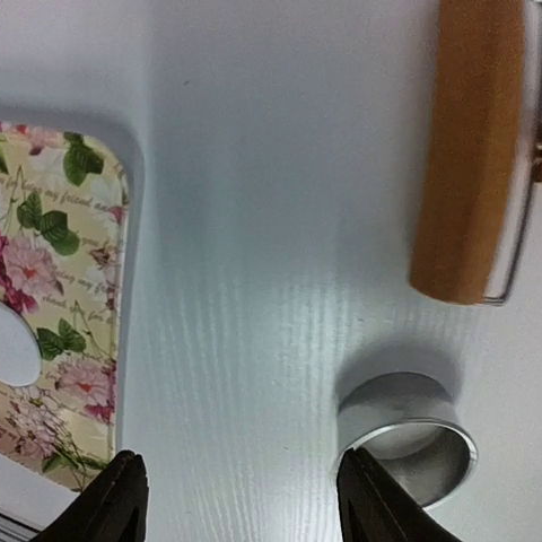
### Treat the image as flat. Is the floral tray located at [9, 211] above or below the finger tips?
above

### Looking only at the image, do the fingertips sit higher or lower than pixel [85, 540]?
higher

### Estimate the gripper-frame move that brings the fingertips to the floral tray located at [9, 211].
left: 4.5 inches, then up: 1.7 inches, then forward: 3.7 inches

